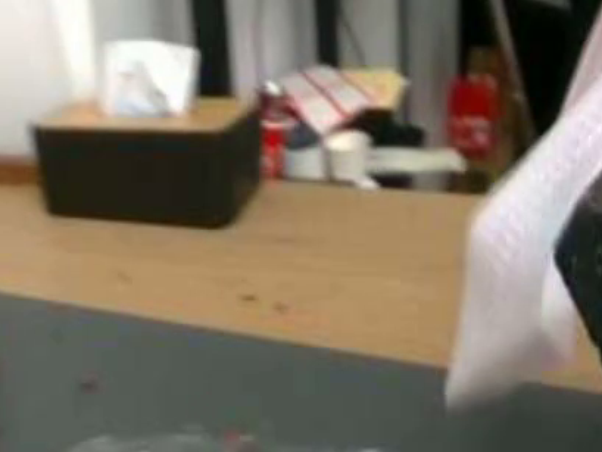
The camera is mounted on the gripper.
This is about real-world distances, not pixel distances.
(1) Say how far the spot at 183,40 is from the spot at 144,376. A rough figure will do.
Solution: That's roughly 556 millimetres.
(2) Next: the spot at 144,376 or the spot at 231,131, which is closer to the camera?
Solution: It's the spot at 144,376.
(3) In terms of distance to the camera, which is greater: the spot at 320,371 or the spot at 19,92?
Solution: Looks like the spot at 19,92.
